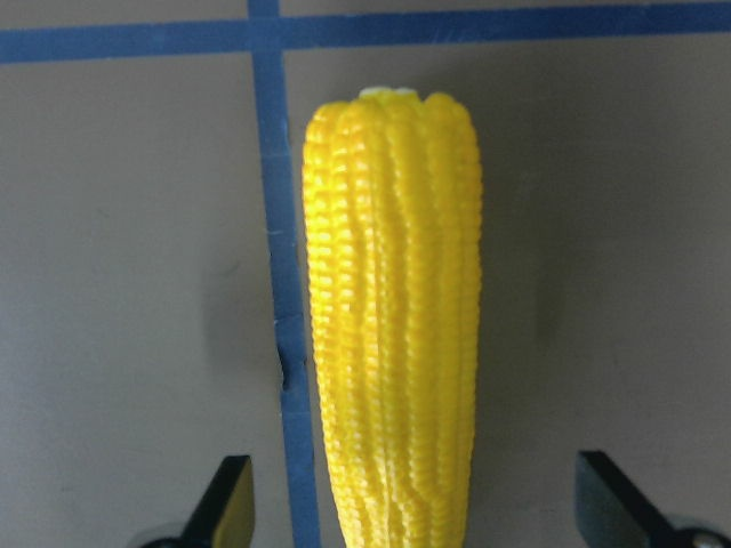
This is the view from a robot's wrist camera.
- How much distance separates the camera from the surface at x=403, y=239?
- 13.6 cm
- What's the range from the camera to the surface at x=664, y=500?
- 20.4 cm
- The surface at x=343, y=279 or the surface at x=21, y=267: which one is farther away from the camera?
- the surface at x=21, y=267
